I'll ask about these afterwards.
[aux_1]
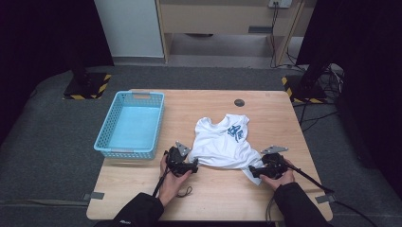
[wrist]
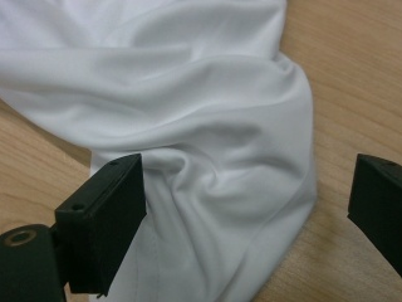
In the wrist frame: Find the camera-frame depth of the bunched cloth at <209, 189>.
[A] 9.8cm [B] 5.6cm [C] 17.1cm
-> A
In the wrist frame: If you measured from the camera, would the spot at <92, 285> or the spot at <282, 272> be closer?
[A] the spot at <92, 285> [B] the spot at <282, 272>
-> A
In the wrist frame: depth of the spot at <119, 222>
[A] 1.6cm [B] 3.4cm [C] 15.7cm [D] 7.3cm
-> D
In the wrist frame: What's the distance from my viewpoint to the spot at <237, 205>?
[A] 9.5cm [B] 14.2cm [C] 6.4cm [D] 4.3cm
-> A
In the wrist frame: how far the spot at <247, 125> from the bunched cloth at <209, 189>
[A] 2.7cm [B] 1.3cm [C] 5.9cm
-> A
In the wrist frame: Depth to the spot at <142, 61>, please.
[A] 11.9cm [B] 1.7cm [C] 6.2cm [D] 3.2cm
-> A
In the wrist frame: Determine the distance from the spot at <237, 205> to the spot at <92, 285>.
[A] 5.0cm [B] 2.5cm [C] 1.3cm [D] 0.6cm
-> A
